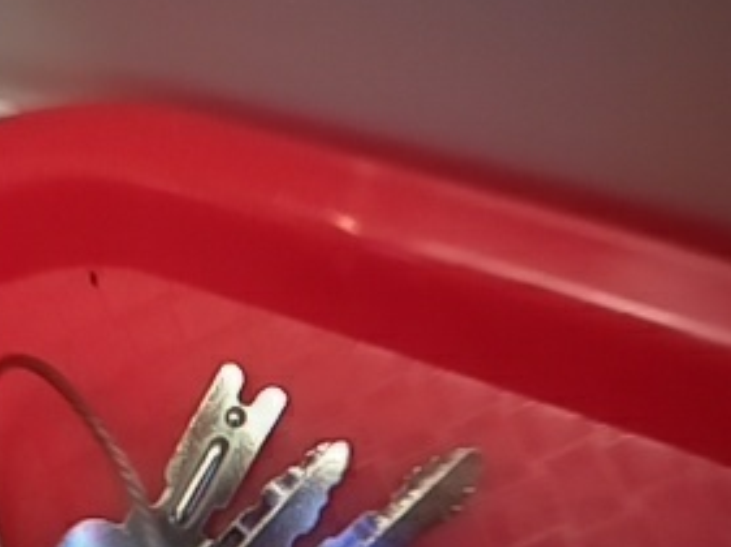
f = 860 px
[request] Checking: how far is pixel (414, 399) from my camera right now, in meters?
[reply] 0.127 m
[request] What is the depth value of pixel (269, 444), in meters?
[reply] 0.125 m
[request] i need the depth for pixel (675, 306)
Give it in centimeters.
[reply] 11.2 cm
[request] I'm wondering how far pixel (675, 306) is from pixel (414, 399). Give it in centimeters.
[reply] 3.6 cm
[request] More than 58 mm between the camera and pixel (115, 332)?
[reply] yes
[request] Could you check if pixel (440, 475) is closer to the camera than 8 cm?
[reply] no
